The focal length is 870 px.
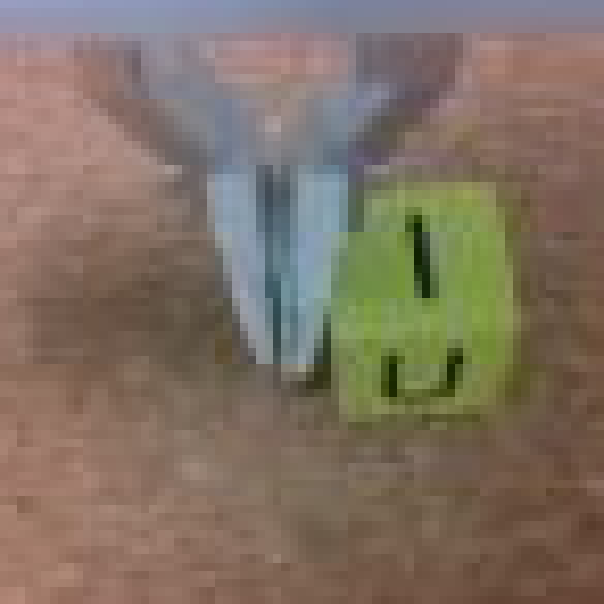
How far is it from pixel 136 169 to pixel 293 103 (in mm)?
46

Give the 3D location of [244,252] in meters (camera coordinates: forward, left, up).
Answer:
(0.225, 0.015, 0.013)

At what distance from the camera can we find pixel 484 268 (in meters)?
0.18

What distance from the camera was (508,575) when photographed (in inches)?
6.60

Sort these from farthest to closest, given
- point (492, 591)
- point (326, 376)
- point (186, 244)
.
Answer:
point (186, 244), point (326, 376), point (492, 591)

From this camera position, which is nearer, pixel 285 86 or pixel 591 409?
pixel 591 409

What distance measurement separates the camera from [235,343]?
19.8 centimetres

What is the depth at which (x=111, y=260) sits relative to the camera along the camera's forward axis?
21.3 cm

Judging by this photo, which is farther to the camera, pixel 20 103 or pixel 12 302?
pixel 20 103

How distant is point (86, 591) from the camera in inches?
6.74

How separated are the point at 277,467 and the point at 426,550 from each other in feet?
0.11

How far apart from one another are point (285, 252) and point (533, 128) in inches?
2.85

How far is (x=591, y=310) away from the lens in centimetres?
19.7

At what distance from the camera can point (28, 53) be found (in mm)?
252

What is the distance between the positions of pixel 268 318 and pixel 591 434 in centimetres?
9.6

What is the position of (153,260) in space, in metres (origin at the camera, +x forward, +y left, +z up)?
(0.212, 0.036, 0.010)

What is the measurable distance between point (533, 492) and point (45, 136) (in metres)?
0.15

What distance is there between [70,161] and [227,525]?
0.11 metres

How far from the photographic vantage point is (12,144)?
9.23 inches

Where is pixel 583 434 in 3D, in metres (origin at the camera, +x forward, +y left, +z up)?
(0.181, -0.059, -0.028)

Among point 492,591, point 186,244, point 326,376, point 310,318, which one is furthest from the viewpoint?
point 310,318

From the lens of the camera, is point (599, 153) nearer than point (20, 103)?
Yes

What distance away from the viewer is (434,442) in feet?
0.60
